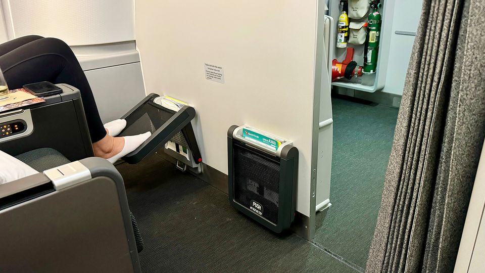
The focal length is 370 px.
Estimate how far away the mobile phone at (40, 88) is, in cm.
123.5
